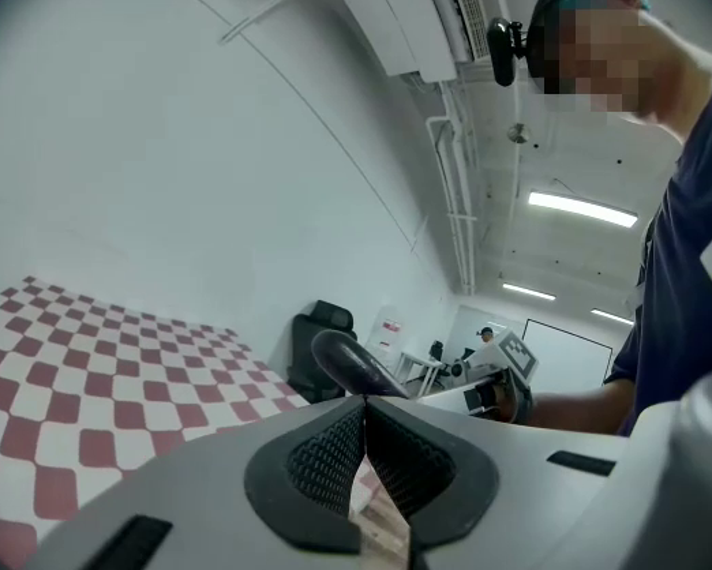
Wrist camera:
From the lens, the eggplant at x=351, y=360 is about 18.1 centimeters away.
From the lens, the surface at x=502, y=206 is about 300.3 centimeters away.
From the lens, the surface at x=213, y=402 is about 42.1 centimeters away.
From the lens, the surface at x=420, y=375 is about 449.1 centimeters away.
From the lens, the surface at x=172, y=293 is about 75.0 centimeters away.
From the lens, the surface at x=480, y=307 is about 475.3 centimeters away.
